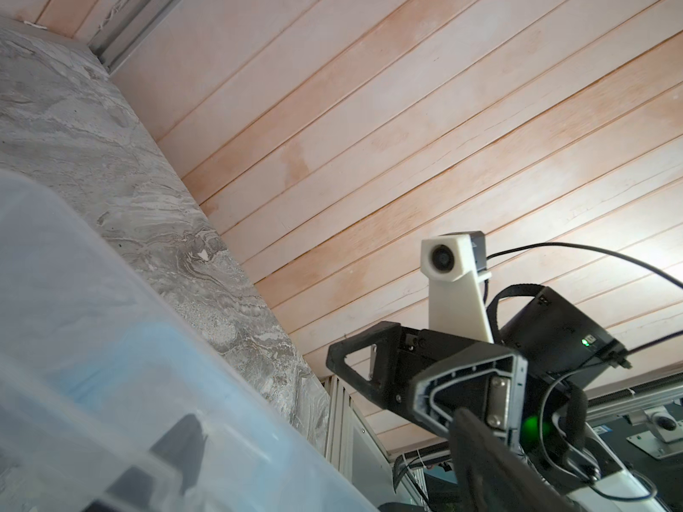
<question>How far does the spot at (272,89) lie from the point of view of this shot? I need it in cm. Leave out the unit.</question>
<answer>49.1</answer>
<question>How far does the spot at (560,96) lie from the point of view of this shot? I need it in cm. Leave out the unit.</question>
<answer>48.4</answer>
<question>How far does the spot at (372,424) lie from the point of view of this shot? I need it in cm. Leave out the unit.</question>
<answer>73.7</answer>
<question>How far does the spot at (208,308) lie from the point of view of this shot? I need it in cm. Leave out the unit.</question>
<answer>40.4</answer>
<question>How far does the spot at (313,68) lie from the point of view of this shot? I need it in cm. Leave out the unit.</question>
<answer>47.9</answer>
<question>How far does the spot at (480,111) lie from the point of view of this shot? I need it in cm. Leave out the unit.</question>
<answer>49.6</answer>
